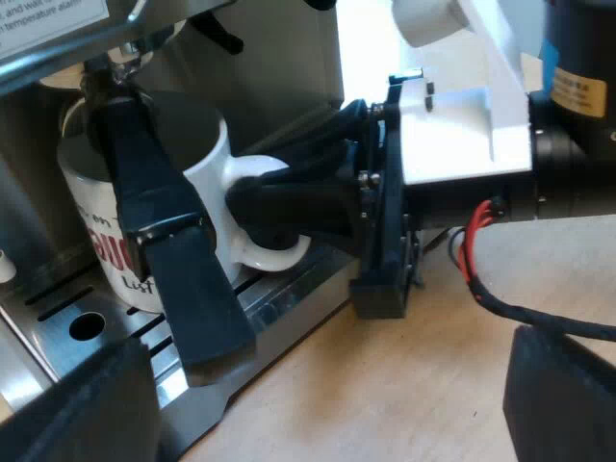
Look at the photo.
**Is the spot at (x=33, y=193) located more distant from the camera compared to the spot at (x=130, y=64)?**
yes

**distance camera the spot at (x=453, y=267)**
42.5 cm

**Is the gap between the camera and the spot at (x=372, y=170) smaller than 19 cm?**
no

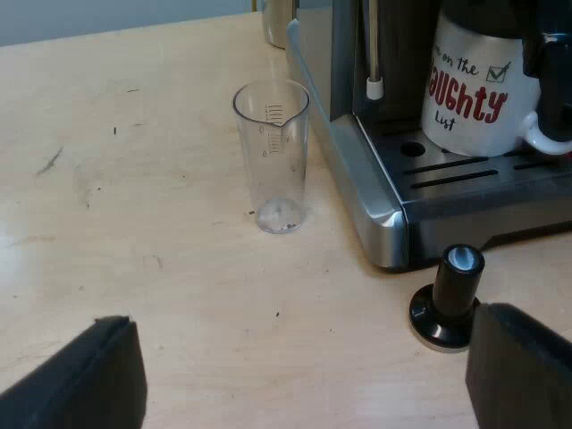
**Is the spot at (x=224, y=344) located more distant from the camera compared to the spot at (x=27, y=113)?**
no

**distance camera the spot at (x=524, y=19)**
27.1 cm

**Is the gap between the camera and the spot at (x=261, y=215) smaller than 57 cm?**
yes

